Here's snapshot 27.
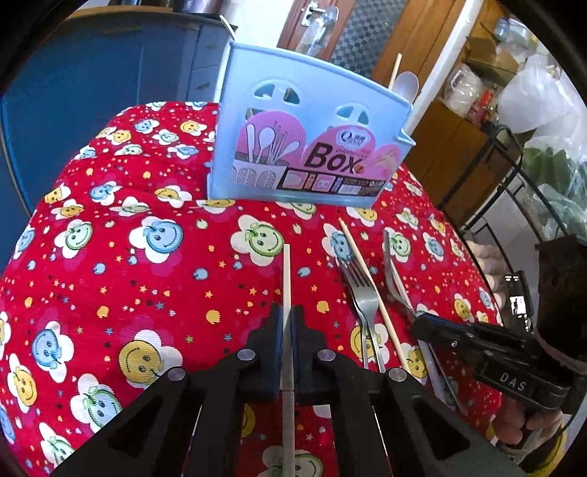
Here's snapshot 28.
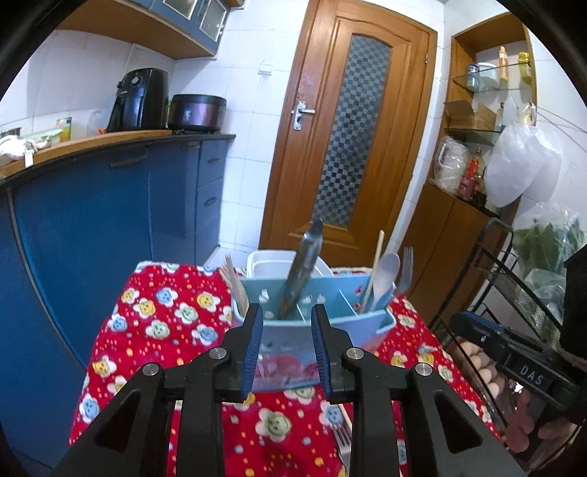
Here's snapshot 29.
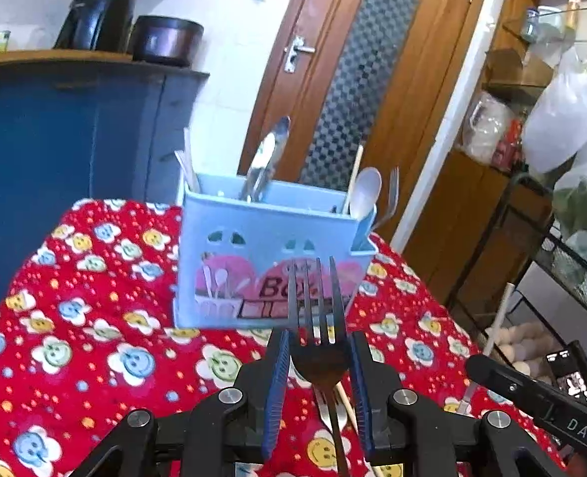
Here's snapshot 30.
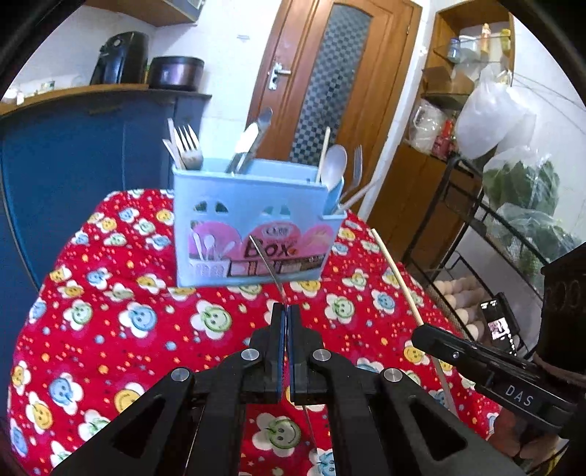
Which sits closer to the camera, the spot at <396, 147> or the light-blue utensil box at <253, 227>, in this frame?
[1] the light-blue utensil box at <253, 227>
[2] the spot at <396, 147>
1
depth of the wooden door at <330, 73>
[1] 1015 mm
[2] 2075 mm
1
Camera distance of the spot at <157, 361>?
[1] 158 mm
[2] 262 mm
1
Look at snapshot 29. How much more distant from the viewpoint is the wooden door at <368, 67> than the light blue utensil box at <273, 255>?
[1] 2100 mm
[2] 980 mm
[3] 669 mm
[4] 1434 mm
2
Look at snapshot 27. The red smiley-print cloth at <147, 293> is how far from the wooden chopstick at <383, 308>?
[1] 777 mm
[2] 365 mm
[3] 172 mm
3
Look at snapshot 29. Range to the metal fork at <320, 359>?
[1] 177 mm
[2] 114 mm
2
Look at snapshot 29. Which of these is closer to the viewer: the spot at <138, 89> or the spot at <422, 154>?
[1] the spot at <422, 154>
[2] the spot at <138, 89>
2
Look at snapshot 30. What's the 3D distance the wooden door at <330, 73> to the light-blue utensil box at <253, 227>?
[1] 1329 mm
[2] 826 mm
1
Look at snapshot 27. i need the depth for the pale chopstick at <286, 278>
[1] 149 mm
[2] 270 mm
1
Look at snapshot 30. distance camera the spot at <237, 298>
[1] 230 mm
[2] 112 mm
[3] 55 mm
1
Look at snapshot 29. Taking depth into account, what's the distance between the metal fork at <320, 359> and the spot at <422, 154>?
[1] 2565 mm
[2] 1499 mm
2
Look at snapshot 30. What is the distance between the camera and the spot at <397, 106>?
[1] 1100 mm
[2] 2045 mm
1
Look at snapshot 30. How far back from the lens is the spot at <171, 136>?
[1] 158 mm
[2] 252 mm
1
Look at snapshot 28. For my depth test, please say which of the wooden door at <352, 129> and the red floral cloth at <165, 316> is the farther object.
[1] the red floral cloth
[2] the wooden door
2
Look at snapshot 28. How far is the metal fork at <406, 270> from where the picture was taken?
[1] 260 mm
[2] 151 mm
1
